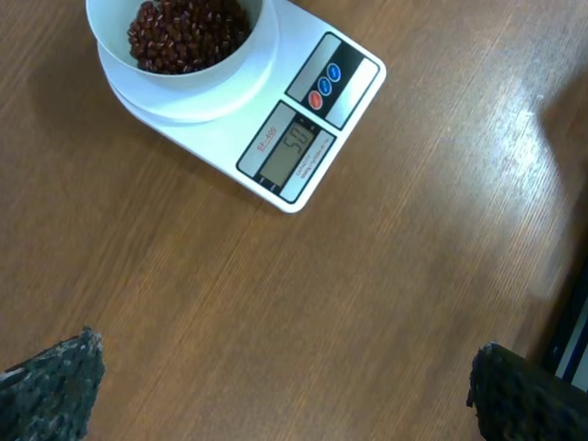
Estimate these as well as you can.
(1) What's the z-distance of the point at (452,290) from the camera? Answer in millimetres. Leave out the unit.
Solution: 324
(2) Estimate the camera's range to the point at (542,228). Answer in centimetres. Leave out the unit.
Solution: 33
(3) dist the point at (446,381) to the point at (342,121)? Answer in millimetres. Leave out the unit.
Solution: 224
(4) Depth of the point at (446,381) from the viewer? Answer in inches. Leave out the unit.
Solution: 12
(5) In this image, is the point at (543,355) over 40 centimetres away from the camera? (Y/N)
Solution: N.
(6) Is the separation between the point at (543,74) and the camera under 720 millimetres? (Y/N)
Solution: Y.
